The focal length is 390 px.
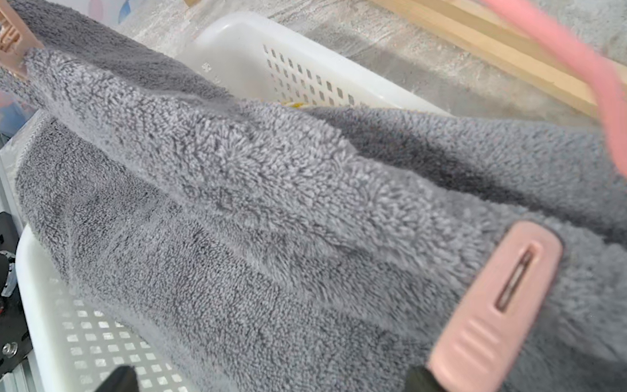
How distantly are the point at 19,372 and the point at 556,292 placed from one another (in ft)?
1.512

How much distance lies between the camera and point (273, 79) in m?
0.322

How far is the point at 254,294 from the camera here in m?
0.187

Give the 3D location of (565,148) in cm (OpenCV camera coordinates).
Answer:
(8.7, -1.6, 14.3)

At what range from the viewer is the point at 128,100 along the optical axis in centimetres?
14.2

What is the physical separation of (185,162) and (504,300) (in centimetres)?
10.4

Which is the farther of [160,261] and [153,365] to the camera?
[153,365]

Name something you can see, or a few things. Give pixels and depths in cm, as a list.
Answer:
- pink clothespin (497,317): 9.0 cm

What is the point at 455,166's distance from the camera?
6.24 inches

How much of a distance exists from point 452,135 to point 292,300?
0.319ft

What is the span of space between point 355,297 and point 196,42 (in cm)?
25.0

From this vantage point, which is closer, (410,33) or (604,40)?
(604,40)

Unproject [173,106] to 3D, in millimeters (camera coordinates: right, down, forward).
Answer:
(-52, -31, 135)

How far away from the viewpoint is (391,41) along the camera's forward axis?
0.375m

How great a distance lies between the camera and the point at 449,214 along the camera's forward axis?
0.355 ft

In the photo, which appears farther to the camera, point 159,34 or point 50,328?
point 159,34

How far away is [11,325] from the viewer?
38.4cm

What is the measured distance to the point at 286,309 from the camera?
0.594 ft
